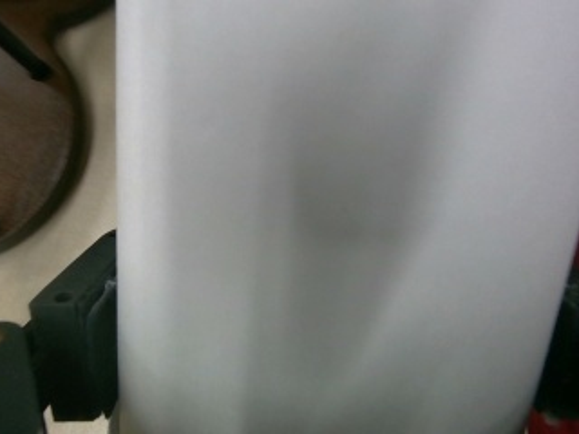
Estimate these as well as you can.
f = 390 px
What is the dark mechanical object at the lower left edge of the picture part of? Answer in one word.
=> Gripper
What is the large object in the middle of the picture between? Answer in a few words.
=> Between dark gripper parts
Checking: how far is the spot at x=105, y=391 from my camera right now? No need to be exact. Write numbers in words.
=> six centimetres
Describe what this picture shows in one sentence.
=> A smooth, whitish object fills most of the close-up view, with dark gripper parts at the lower left and right edges and a brown, dark-rimmed rounded thing at the upper left.
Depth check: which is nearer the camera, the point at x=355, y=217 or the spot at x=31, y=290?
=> the point at x=355, y=217
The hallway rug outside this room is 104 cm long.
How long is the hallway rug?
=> The hallway rug is 104 cm long.
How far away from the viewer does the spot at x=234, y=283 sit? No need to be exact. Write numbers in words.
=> five centimetres
